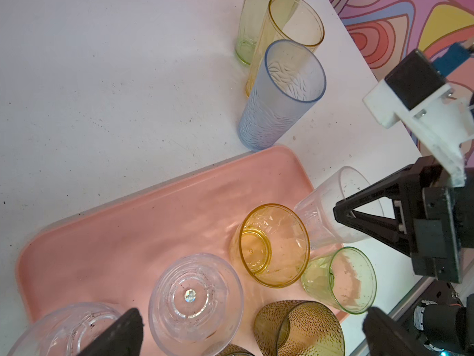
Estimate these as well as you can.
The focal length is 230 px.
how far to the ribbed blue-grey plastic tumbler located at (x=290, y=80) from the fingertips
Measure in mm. The separation between the fingertips and the ribbed blue-grey plastic tumbler located at (x=290, y=80) measures 304 millimeters.
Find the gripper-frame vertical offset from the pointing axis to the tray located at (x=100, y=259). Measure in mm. The up/down move of the end effector in its own frame that lines it up with the tray located at (x=100, y=259) is 94 millimeters down.
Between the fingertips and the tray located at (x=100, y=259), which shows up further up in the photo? In the photo, the tray located at (x=100, y=259) appears further up.
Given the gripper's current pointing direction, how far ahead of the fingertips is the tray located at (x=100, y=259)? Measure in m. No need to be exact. For the fingertips to be even with the tray located at (x=100, y=259), the arm must advance 0.14 meters.
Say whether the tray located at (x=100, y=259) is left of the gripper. yes
